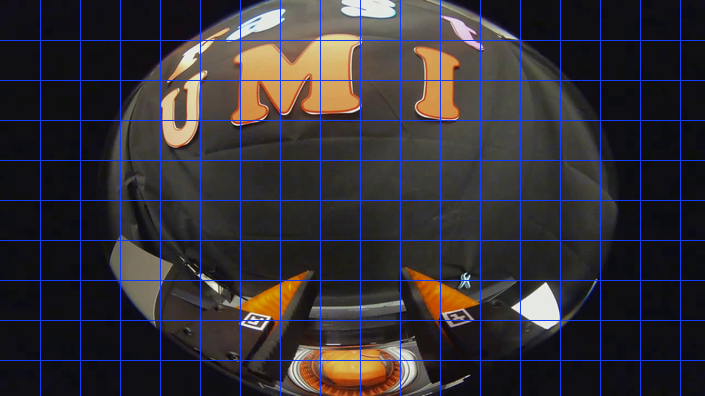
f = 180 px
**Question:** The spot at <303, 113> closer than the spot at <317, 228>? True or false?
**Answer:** true

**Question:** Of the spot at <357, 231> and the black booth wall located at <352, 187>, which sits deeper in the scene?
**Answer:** The spot at <357, 231> is further.

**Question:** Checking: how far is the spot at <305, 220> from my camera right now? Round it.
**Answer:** 0.57 m, roughly.

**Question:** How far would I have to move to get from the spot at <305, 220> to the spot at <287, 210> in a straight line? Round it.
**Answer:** About 0.07 m, straight-line.

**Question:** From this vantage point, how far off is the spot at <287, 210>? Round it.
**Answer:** I'd say 0.55 m.

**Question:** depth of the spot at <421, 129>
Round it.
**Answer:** Roughly 0.47 m.

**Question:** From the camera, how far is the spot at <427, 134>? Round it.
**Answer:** Approximately 0.47 m.

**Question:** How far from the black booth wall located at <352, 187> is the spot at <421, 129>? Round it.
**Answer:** It comes to 0.29 m.

